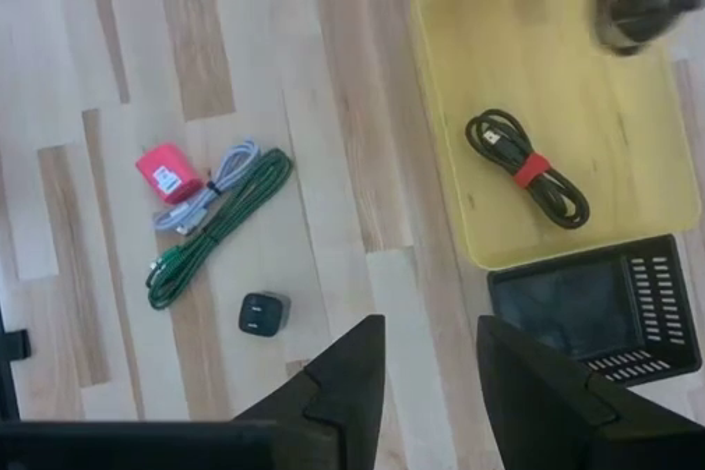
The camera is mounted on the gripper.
Query: Quick one: is the tiny black cube leftward of the tool tip? Yes or no?
Result: yes
Query: Is the yellow bin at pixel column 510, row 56 left or right of the robot hand? Answer in a sentence.
Result: The side of the gripper that the yellow bin is on is the right.
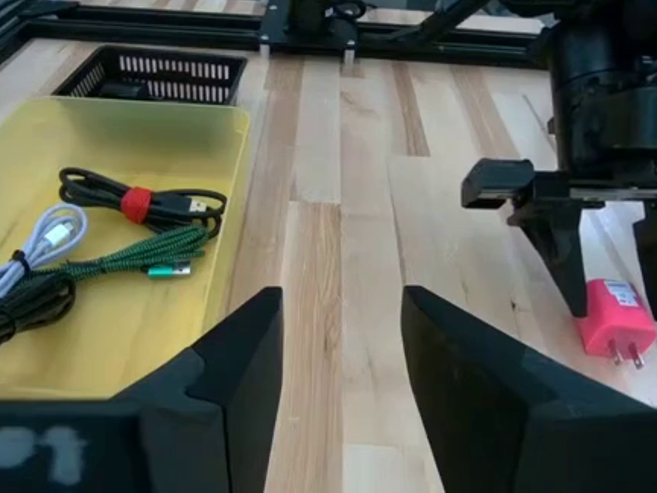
Query: Quick one: is the charger at pixel column 615, row 327 leftward of the tool tip? Yes or no?
Result: no
